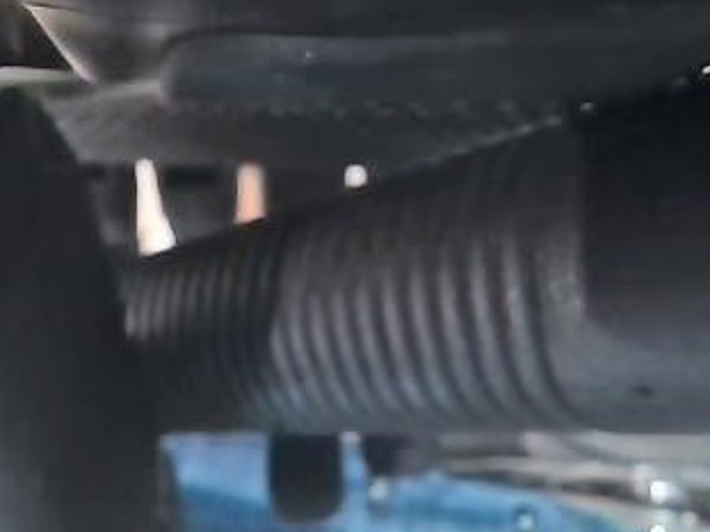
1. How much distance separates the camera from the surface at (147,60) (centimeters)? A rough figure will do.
7
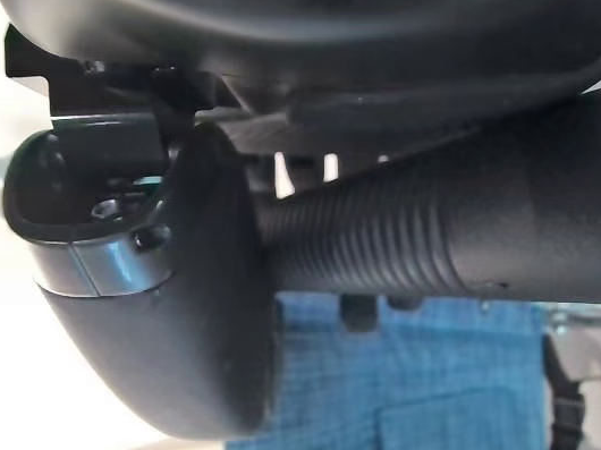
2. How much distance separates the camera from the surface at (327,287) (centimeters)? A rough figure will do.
10
